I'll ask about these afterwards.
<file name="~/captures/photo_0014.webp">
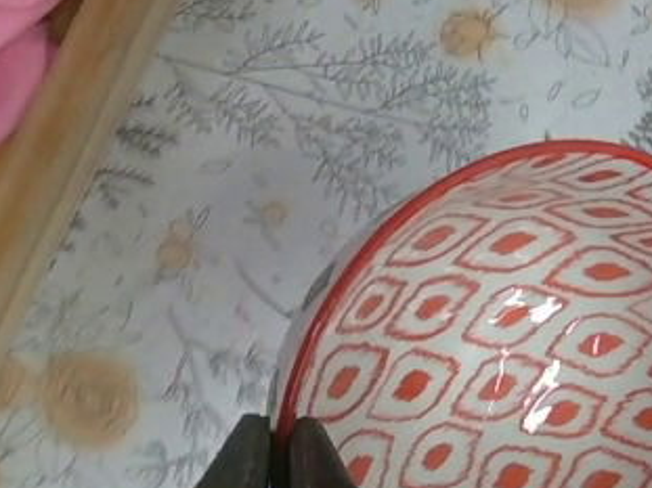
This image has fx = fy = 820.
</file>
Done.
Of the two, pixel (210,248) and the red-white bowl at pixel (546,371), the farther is pixel (210,248).
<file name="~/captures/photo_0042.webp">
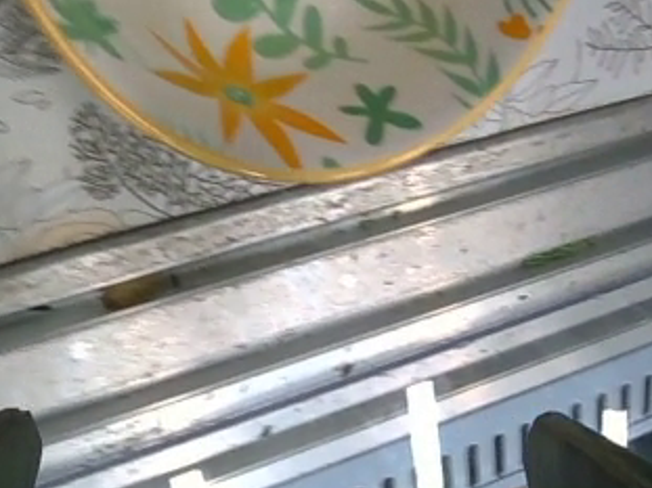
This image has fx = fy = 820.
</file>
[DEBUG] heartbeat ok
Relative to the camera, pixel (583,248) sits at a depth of 0.28 meters.
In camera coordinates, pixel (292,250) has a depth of 0.23 meters.
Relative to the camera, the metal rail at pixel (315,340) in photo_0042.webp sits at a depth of 0.24 meters.
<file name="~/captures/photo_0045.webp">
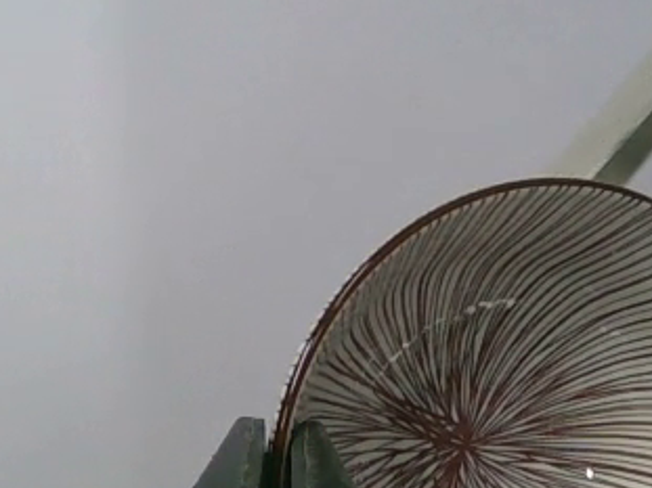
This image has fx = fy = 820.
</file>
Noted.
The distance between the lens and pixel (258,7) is 0.40 meters.
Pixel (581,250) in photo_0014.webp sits 0.17 meters from the camera.
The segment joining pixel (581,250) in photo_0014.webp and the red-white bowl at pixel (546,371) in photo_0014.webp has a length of 0.03 meters.
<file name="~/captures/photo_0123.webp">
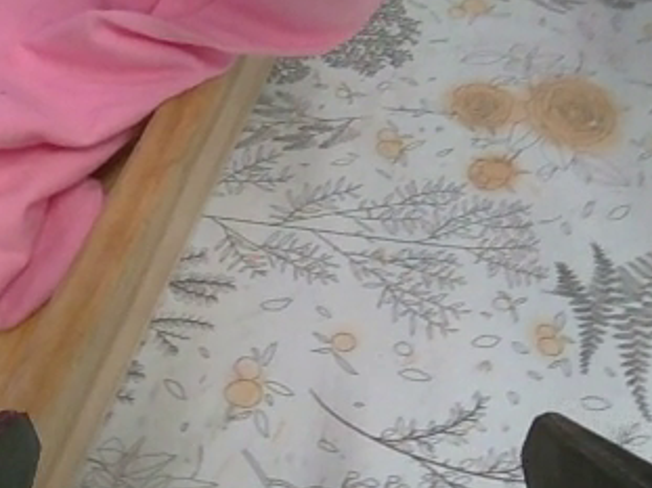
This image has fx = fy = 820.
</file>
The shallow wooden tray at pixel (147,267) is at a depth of 0.27 meters.
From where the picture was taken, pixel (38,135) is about 0.28 meters away.
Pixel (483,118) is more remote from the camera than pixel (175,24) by 0.09 meters.
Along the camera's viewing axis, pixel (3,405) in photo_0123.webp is 0.22 meters out.
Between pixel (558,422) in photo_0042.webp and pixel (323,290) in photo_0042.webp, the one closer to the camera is pixel (558,422) in photo_0042.webp.
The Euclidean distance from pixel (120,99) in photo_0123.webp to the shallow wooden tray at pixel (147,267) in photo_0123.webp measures 0.06 meters.
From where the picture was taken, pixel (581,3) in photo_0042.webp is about 0.25 meters away.
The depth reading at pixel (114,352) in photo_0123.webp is 0.26 meters.
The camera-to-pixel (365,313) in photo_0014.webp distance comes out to 0.16 meters.
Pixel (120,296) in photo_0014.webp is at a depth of 0.32 meters.
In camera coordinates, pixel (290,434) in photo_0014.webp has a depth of 0.13 meters.
